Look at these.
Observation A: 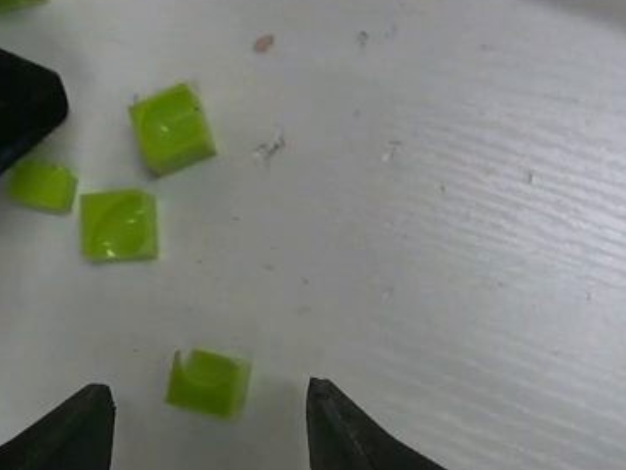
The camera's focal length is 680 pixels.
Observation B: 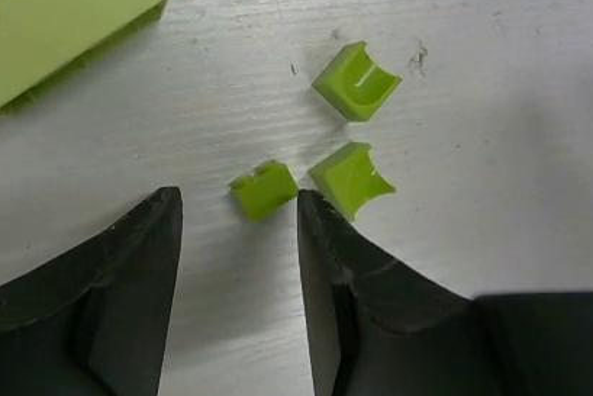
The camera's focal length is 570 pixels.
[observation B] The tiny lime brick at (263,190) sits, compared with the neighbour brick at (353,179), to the left in the photo.
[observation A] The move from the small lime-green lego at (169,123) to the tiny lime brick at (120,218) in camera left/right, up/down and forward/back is 1.3cm to the left, 2.3cm down and 0.3cm forward.
